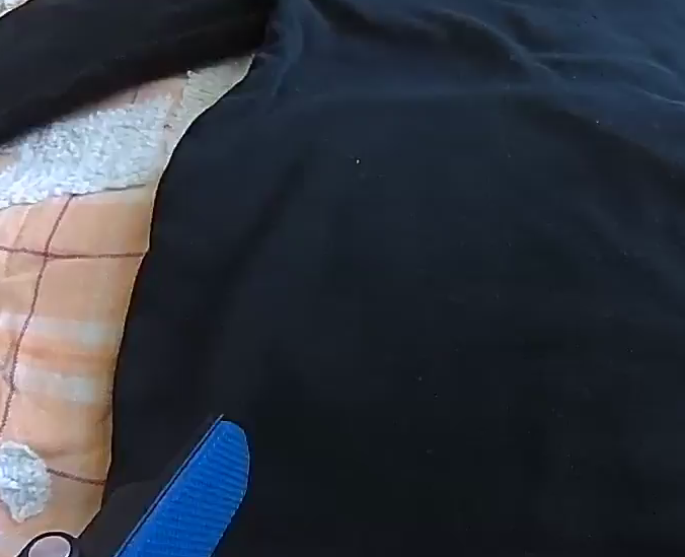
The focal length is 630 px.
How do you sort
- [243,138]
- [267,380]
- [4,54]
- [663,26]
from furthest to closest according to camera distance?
[4,54], [663,26], [243,138], [267,380]

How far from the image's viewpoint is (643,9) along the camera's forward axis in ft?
0.864

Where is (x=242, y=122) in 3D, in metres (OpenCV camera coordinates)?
(-0.038, -0.055, 0.220)

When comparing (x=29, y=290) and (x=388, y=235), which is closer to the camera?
(x=388, y=235)

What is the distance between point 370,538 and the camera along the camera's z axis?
15.1cm

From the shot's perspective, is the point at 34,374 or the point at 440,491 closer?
the point at 440,491

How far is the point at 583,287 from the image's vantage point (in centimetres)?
16.9

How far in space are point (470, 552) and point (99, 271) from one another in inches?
5.95

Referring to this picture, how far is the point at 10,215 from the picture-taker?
230 millimetres

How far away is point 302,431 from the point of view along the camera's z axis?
6.46 inches

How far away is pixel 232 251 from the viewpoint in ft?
0.622

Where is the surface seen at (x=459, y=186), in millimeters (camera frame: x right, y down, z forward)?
(37, -29, 194)

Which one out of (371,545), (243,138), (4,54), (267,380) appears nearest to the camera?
(371,545)

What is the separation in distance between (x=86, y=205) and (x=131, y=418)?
0.314 feet

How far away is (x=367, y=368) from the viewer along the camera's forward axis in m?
0.169

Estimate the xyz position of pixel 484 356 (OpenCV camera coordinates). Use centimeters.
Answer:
(3.8, 2.1, 16.5)

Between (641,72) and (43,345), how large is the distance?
0.834 ft

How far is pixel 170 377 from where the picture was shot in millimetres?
175

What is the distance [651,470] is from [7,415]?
0.199m

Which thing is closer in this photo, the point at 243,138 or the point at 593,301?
the point at 593,301

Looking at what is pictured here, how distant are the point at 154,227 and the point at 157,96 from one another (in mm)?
103

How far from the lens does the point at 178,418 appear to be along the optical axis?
0.169 meters

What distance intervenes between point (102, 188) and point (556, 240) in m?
0.171
